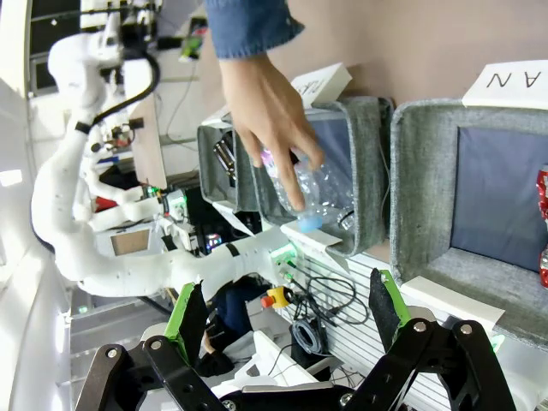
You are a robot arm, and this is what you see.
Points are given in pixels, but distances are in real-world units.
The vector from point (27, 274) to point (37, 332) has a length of 80.9 cm.
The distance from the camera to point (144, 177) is 237.4 cm.
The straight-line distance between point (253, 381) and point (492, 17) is 117.0 cm.
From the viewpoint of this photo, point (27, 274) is 301.6 cm away.
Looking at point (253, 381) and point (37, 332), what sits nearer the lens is point (253, 381).
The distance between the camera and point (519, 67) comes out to 22.0 cm.
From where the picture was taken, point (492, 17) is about 24.5 cm away.
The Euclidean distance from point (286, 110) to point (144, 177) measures 229.8 cm.
